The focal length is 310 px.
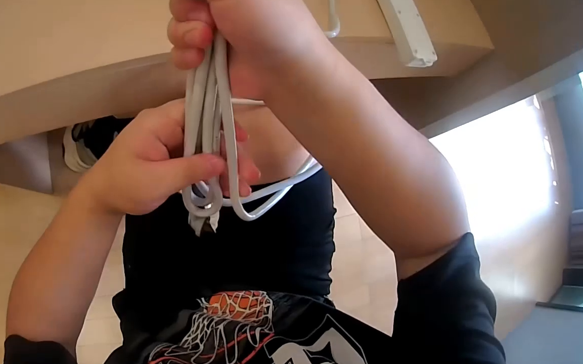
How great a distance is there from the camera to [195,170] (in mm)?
217

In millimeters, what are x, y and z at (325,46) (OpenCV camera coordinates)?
(23, -76, 165)

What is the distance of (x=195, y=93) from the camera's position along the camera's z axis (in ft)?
0.633

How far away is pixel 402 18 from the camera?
1.266 feet

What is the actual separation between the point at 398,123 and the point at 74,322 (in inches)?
13.80

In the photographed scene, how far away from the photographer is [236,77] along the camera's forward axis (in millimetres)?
184

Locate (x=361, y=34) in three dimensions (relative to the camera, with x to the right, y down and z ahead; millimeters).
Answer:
(108, -201, 396)

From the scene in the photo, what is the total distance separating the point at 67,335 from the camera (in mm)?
229

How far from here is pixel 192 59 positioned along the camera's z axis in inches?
6.52

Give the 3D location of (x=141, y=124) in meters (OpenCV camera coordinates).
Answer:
(-0.106, -0.042, 0.203)

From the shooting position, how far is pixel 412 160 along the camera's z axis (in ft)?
0.690

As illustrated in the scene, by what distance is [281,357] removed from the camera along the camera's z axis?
0.796 feet

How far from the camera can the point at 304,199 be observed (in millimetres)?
447
